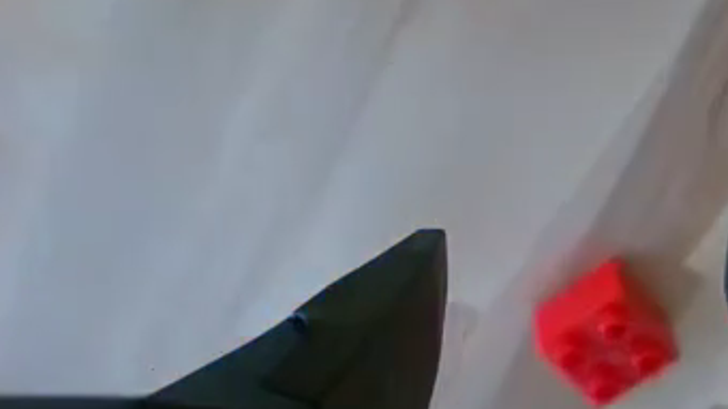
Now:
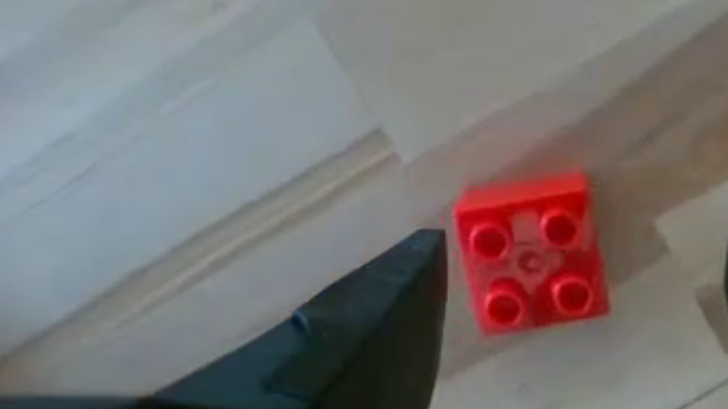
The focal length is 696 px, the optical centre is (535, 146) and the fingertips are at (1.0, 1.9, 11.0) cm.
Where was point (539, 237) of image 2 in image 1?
[603, 323]
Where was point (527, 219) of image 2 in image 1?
[589, 314]
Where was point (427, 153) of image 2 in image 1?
[496, 297]
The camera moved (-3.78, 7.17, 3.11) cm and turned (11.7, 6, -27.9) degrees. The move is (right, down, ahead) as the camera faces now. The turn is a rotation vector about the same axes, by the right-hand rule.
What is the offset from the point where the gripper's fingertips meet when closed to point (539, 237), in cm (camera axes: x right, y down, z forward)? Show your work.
Same point in image 1: (603, 323)
Lens distortion: small
Corrected for the turn = (603, 323) rotated by (-11.7, -6, 27.9) degrees = (401, 474)
Shift in y = 474 − 237 = 237 px
Pixels from centre = 474 − 146 = 328 px
Depth = (focal length × move down − pixels from centre × move ahead) / shift = (696 × 7.17 − 328 × 3.11) / 237 = (4990.32 − 1020.08) / 237 = 3970.24 / 237 = 16.8 cm
Right of the camera = (x − centre x) × depth / focal length = (539 − 535) × 16.8 / 696 = 0.1 cm
Down from the camera = (y − centre y) × depth / focal length = (237 − 146) × 16.8 / 696 = 2.2 cm
Offset = (right, down, depth) − fingertips = (0.1, 2.2, 16.8) − (1.0, 1.9, 11.0) = (-0.9, 0.3, 5.8) cm
Would closing now pinch that exact spot? no
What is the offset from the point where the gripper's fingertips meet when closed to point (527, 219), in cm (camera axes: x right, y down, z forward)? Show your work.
Same point in image 1: (589, 314)
Lens distortion: small
Corrected for the turn = (589, 314) rotated by (-11.7, -6, 27.9) degrees = (392, 458)
Shift in y = 458 − 219 = 239 px
Pixels from centre = 458 − 146 = 312 px
Depth = (focal length × move down − pixels from centre × move ahead) / shift = (696 × 7.17 − 312 × 3.11) / 239 = (4990.32 − 970.32) / 239 = 4020 / 239 = 16.8 cm
Right of the camera = (x − centre x) × depth / focal length = (527 − 535) × 16.8 / 696 = -0.2 cm
Down from the camera = (y − centre y) × depth / focal length = (219 − 146) × 16.8 / 696 = 1.8 cm
Offset = (right, down, depth) − fingertips = (-0.2, 1.8, 16.8) − (1.0, 1.9, 11.0) = (-1.2, -0.1, 5.8) cm
Would closing now pinch that exact spot? no
